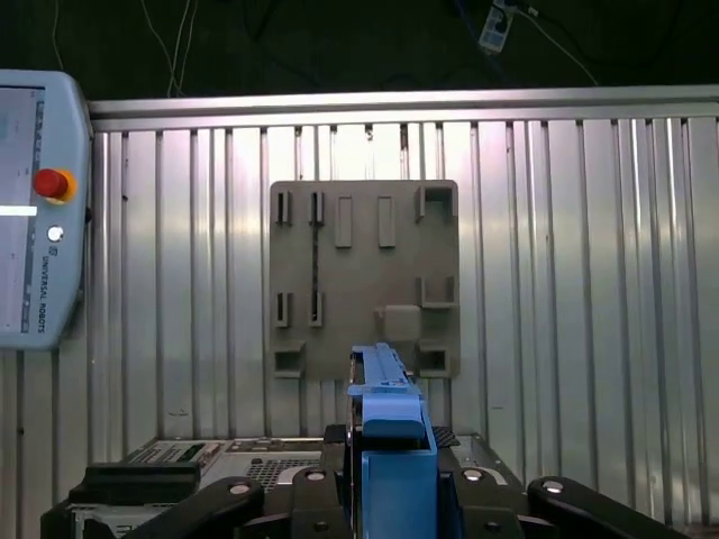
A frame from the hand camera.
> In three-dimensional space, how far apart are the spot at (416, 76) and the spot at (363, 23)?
Best guess: 235 mm.
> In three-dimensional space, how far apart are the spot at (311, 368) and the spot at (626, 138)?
Best guess: 439 mm.
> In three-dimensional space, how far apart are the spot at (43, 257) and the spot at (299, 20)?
Best guess: 1199 mm.
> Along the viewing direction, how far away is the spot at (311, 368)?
Its depth is about 486 mm.
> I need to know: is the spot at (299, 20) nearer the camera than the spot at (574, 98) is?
No.
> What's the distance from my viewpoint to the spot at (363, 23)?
Roughly 1361 mm.
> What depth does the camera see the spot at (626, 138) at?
It's roughly 501 mm from the lens.
